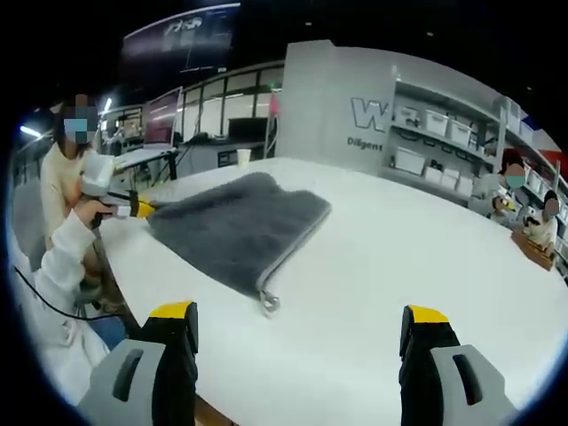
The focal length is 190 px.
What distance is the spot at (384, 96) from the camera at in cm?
Approx. 201 centimetres.
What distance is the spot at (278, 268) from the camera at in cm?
Approx. 28 centimetres.
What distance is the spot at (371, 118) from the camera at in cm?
Approx. 224 centimetres.
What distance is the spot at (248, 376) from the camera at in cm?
Approx. 13 centimetres.
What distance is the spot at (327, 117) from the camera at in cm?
Approx. 248 centimetres.
